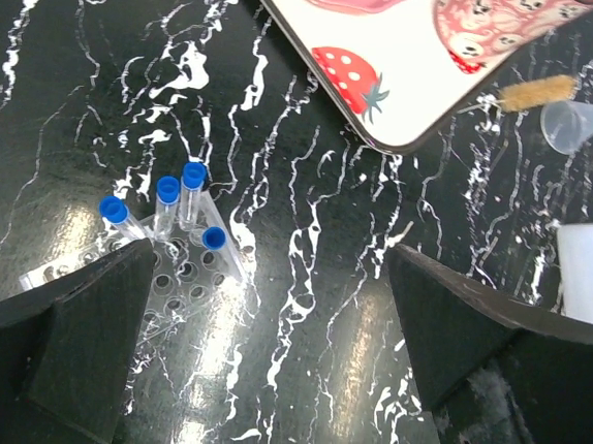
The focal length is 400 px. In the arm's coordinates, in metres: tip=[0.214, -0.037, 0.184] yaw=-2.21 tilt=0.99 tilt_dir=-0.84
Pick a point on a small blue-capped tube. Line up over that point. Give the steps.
Small blue-capped tube: pixel (167, 185)
Spot straight below the gripper: (230, 246)
Error right in the picture: about -0.036 m
Error up in the picture: about 0.035 m
Picture right, in the arm's axes = (cos(yaw), sin(yaw)) = (cos(-2.21), sin(-2.21)) = (-0.597, -0.803)
Picture up, in the arm's axes = (-sin(yaw), cos(yaw)) = (0.803, -0.597)
Move = error right * picture right + error up * picture up = -0.036 * (-0.597, -0.803) + 0.035 * (0.803, -0.597) = (0.050, 0.008) m
New position = tip + move = (0.214, -0.037) + (0.050, 0.008) = (0.264, -0.029) m
Length of the move = sqrt(0.050^2 + 0.008^2) = 0.051 m
Lined up before the move (within 0.02 m)? 0.051 >= 0.02, so no
